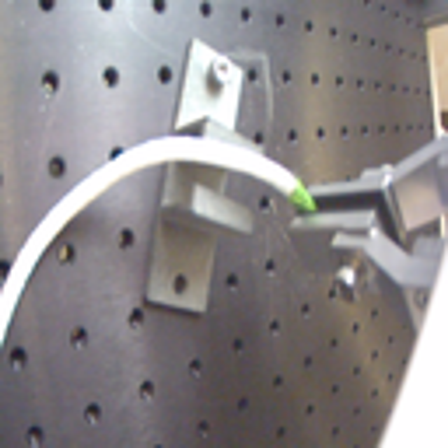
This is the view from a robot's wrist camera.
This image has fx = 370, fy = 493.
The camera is 141 millimeters above the table.
